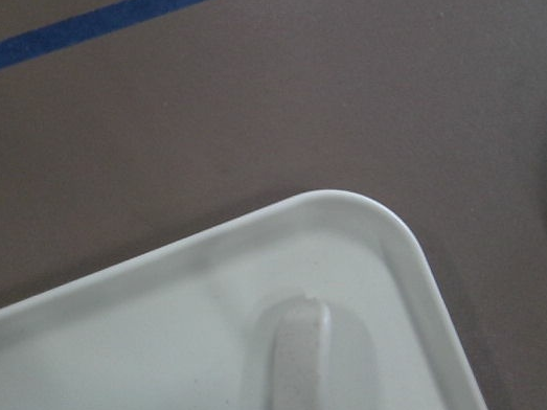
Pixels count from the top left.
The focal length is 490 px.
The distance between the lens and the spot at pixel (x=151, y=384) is 159 millimeters.
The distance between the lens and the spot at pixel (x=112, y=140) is 170 millimeters.
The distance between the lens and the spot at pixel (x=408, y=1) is 191 millimeters.
